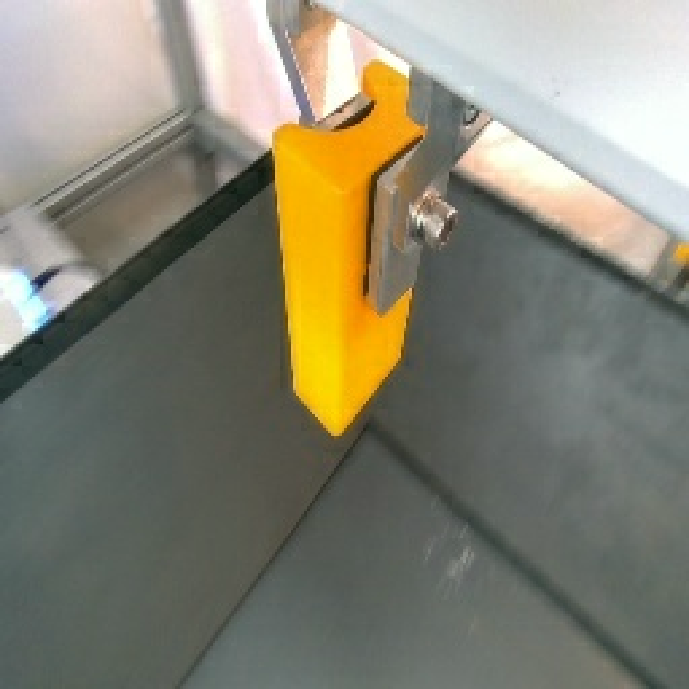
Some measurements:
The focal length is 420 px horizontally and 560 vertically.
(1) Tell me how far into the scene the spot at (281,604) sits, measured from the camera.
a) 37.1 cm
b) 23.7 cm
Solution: a)
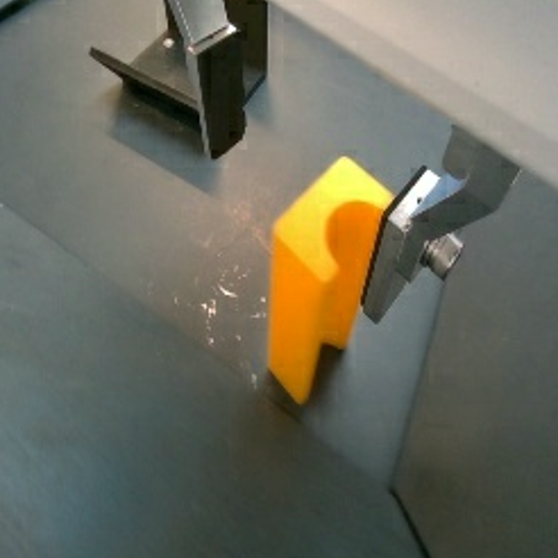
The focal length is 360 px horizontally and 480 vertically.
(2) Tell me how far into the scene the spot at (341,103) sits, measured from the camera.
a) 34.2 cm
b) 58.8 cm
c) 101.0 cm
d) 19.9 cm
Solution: a)
